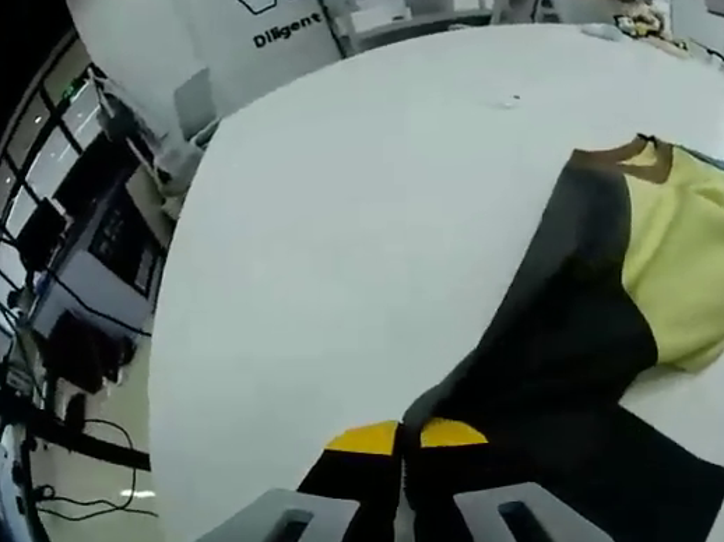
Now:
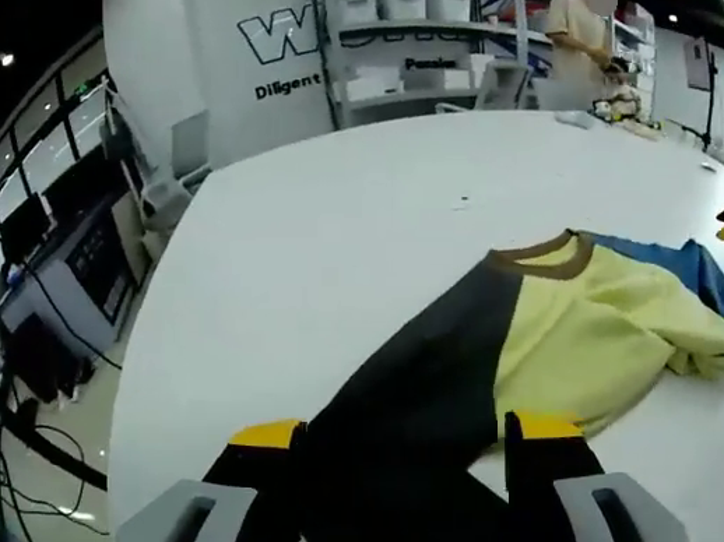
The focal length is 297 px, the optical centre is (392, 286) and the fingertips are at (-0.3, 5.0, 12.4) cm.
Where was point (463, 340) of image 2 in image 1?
[595, 245]
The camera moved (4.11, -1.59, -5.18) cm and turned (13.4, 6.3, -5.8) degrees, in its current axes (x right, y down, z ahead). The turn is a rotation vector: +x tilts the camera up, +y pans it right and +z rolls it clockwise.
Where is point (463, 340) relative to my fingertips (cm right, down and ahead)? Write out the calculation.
In image 1: (595, 245)
Lens distortion: too large to triangulate
Estimated depth ≈ 21.6 cm
Right of the camera ≈ 5.3 cm
Down from the camera ≈ 4.0 cm
From the fingertips = (right, down, depth) - fingertips = (5.3, 4.0, 21.6) - (-0.3, 5.0, 12.4) = (5.6, -1.0, 9.2) cm
Between the fingers? no
